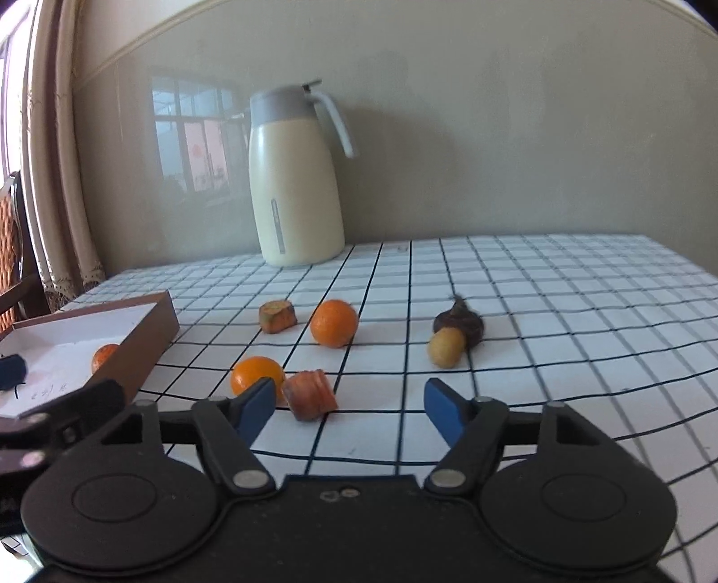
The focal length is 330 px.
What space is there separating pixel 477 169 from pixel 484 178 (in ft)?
0.063

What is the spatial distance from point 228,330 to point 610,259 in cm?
49.0

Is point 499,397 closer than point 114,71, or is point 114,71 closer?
point 499,397

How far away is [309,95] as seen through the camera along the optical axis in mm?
398

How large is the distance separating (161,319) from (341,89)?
438 millimetres

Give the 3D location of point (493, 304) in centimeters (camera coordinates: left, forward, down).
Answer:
(-13.4, 29.7, 0.0)

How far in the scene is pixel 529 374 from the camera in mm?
198

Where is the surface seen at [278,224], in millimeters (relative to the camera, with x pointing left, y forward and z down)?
(101, 442, -108)

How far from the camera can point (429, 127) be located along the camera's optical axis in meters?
0.467

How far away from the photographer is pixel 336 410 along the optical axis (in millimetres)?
198

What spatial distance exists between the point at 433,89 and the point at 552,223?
29.8cm

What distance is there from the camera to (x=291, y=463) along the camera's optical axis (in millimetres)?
162

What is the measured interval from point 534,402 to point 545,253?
308 millimetres

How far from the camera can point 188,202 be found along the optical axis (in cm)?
58.9

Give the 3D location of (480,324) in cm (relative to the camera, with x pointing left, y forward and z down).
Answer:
(-9.5, 23.6, 1.6)

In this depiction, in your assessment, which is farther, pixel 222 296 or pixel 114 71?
pixel 114 71

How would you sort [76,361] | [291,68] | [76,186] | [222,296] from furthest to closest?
1. [76,186]
2. [291,68]
3. [222,296]
4. [76,361]

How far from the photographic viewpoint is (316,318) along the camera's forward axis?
25.6 cm

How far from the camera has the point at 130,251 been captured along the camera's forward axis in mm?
660

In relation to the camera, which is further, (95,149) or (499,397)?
(95,149)

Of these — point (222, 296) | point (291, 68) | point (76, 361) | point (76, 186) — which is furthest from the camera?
point (76, 186)

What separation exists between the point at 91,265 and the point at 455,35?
0.902 meters

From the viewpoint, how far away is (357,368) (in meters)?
0.237
